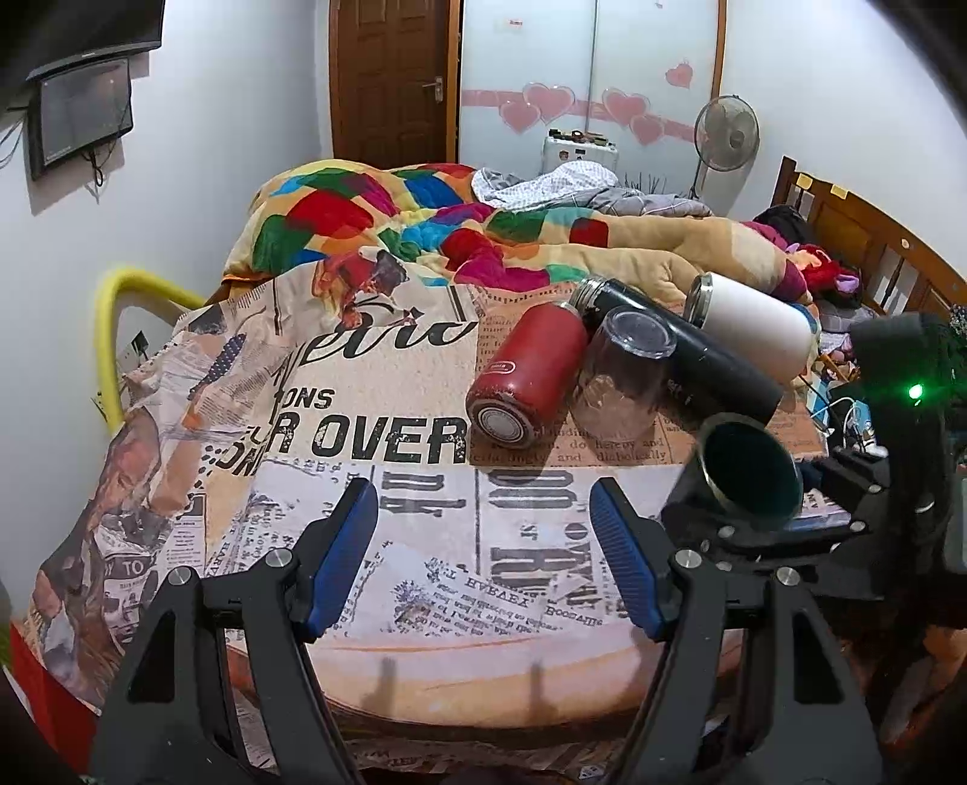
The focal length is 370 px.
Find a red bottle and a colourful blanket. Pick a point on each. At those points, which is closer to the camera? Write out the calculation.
Red bottle: pixel (515, 399), depth: about 22.7 cm
Colourful blanket: pixel (320, 211), depth: about 61.5 cm
Depths: 22.7 < 61.5
Answer: red bottle
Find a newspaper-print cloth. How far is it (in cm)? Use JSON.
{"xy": [485, 636], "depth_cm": 17.7}
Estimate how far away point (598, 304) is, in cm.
31.0
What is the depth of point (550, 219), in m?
0.745
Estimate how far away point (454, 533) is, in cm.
22.3
